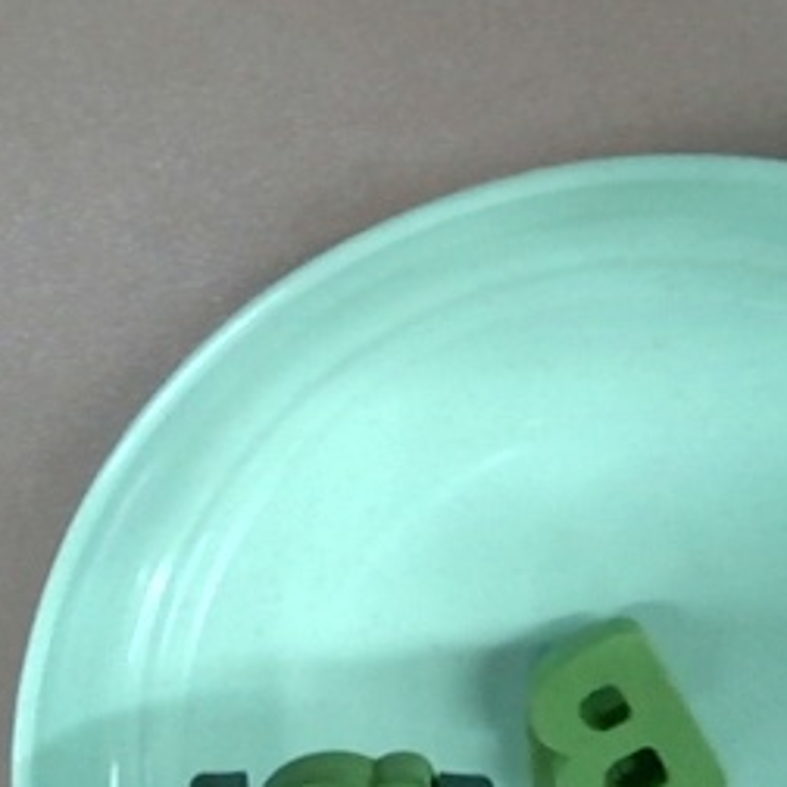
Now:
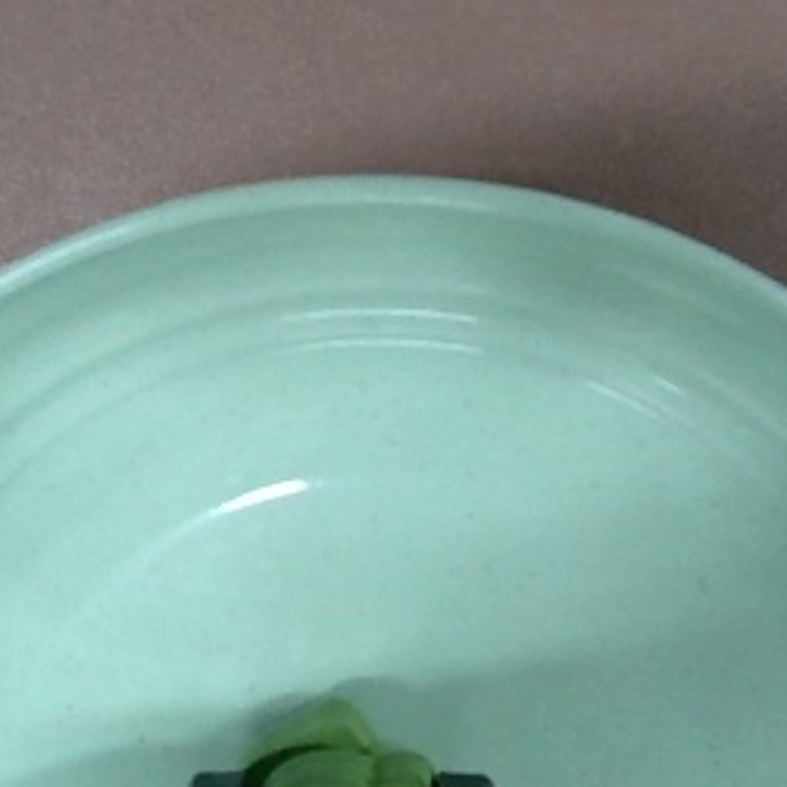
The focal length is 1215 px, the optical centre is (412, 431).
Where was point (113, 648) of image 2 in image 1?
[417, 566]
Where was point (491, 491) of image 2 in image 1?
[765, 442]
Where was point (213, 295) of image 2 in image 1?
[539, 256]
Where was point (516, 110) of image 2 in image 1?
out of view
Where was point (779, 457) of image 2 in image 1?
out of view
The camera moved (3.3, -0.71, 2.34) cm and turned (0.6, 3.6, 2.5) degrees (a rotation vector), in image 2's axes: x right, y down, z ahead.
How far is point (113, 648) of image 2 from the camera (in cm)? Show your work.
Same point in image 1: (417, 566)
Lens distortion: small
With the camera's turn undone = (417, 566) rotated by (-0.6, -3.6, -2.5) degrees = (347, 580)
Disparity in x = 347 - 113 = 234 px
Pixels from centre = 347 - 412 = -65 px
Depth = (focal length * move right - pixels from centre * move ahead) / disparity = (1215 * 3.3 - (-65) * 2.34) / 234 = (4009.5 - (-152.1)) / 234 = 4161.6 / 234 = 17.8 cm
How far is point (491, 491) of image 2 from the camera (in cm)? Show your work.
Same point in image 1: (765, 442)
Lens distortion: small
With the camera's turn undone = (765, 442) rotated by (-0.6, -3.6, -2.5) degrees = (684, 441)
Disparity in x = 684 - 491 = 193 px
Pixels from centre = 684 - 412 = 272 px
Depth = (focal length * move right - pixels from centre * move ahead) / disparity = (1215 * 3.3 - 272 * 2.34) / 193 = (4009.5 - 636.48) / 193 = 3373.02 / 193 = 17.5 cm
